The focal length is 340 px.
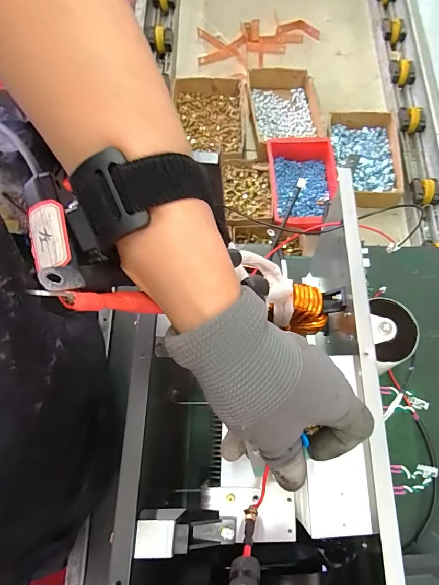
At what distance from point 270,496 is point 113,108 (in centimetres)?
28.9

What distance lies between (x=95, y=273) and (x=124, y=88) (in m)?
0.08

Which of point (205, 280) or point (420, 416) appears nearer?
point (205, 280)

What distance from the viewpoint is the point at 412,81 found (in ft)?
2.75

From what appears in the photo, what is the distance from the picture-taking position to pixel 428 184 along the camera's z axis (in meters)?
0.69

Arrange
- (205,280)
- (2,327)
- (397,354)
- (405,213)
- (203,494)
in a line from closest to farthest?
(205,280) → (2,327) → (203,494) → (397,354) → (405,213)

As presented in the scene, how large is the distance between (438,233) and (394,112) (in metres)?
0.31

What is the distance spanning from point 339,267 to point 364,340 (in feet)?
1.06

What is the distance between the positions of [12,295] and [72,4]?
0.485ft

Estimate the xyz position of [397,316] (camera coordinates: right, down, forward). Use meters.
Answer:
(0.203, 0.031, 0.361)

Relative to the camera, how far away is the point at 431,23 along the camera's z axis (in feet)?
2.95

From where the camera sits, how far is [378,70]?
2.987ft

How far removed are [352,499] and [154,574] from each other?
314 millimetres

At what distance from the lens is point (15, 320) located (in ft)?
0.75

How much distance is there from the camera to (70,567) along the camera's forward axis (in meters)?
0.42

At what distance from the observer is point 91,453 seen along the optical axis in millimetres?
367

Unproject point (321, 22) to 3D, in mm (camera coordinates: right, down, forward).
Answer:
(293, -695, 1033)

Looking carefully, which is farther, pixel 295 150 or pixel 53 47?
pixel 295 150

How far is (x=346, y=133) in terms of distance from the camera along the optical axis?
806mm

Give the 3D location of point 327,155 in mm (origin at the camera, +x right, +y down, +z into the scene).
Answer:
(244, -278, 771)

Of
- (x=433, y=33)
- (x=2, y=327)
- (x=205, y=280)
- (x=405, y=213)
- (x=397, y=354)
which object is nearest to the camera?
(x=205, y=280)

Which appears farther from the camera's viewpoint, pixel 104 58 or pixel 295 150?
pixel 295 150

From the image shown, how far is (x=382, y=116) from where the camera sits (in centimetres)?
80.7
